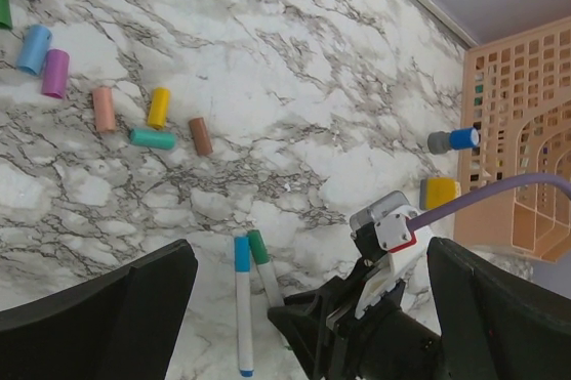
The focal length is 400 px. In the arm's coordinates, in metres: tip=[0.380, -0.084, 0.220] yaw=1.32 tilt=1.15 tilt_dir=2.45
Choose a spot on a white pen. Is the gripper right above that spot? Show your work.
White pen: at (242, 252)
Where the gripper would land: (129, 242)
Gap right in the image ≈ 0.092 m
Gap up in the image ≈ -0.009 m
Image right, in the arm's axes = (cos(yaw), sin(yaw)) = (cos(1.32), sin(1.32)) = (0.248, 0.969)
Image up, in the arm's axes = (-sin(yaw), cos(yaw)) = (-0.969, 0.248)
Move = gap right * image right + gap up * image up = 0.092 * (0.248, 0.969) + (-0.009) * (-0.969, 0.248) = (0.032, 0.087) m
New position = tip + move = (0.380, -0.084) + (0.032, 0.087) = (0.412, 0.003) m
Length of the move = sqrt(0.032^2 + 0.087^2) = 0.093 m
Lined up (within 0.02 m)? 0.093 >= 0.02, so no
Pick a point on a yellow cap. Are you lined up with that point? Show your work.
Yellow cap: at (160, 94)
Where the gripper would land: (129, 242)
Gap right in the image ≈ 0.014 m
Gap up in the image ≈ 0.113 m
Image right, in the arm's axes = (cos(yaw), sin(yaw)) = (cos(1.32), sin(1.32)) = (0.248, 0.969)
Image up, in the arm's axes = (-sin(yaw), cos(yaw)) = (-0.969, 0.248)
Move = gap right * image right + gap up * image up = 0.014 * (0.248, 0.969) + 0.113 * (-0.969, 0.248) = (-0.106, 0.042) m
New position = tip + move = (0.380, -0.084) + (-0.106, 0.042) = (0.274, -0.042) m
Length of the move = sqrt((-0.106)^2 + 0.042^2) = 0.114 m
Lined up (within 0.02 m)? 0.114 >= 0.02, so no
